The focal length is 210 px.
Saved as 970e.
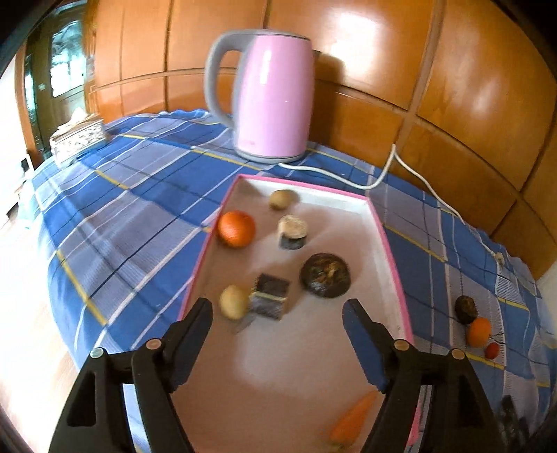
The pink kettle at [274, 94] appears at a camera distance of 0.28 m.
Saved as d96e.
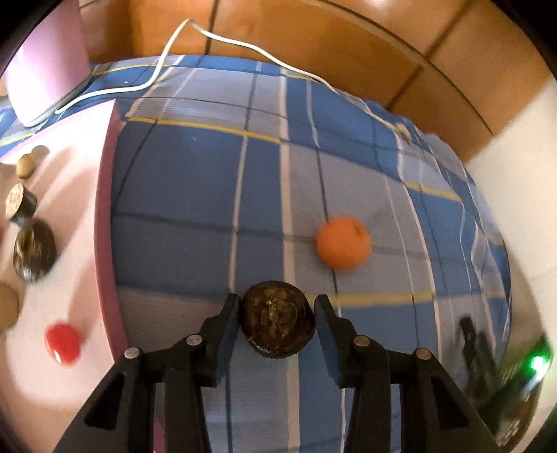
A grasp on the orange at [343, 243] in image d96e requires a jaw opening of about 0.04 m.
